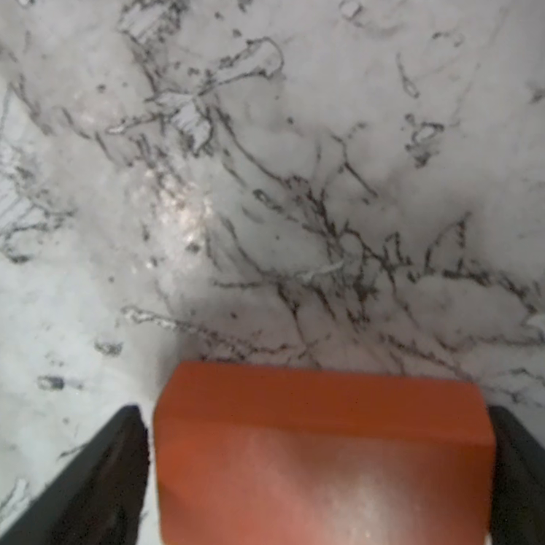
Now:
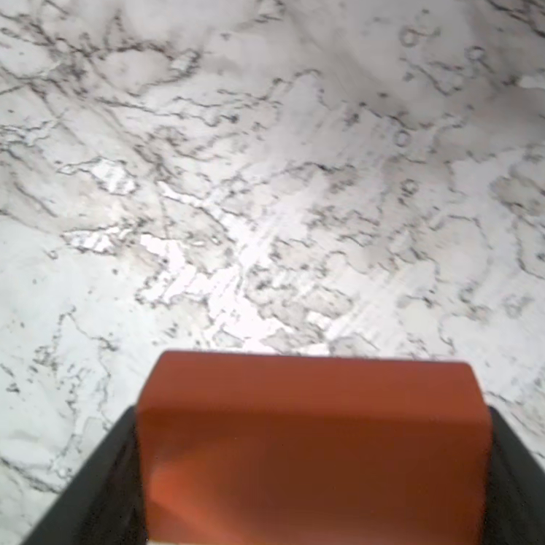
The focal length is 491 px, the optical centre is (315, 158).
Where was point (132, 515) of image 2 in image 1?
on the gripper
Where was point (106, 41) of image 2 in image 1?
[429, 256]
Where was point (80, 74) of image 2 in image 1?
[367, 293]
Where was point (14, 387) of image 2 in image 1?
out of view
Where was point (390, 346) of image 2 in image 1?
out of view
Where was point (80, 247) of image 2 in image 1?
hidden
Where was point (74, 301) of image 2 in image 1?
out of view
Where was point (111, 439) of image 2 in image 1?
on the gripper
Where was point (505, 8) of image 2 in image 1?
out of view
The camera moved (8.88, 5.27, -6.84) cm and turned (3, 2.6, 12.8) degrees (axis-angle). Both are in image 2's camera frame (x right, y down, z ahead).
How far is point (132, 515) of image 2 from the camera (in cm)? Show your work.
In image 1: it moves with the camera, so can't triangulate
Depth ~ 8.3 cm
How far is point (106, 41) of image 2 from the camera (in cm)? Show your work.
In image 1: (429, 256)
Lens distortion: small, but non-square pixels can throw off triangulation
Depth ~ 16.0 cm
